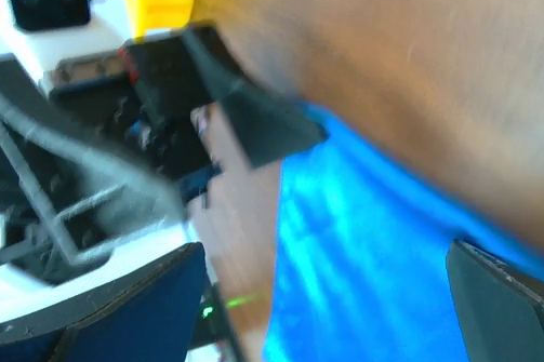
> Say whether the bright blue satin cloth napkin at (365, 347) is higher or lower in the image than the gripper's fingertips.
lower
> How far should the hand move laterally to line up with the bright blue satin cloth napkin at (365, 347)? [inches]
0.8 in right
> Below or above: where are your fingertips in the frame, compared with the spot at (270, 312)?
above
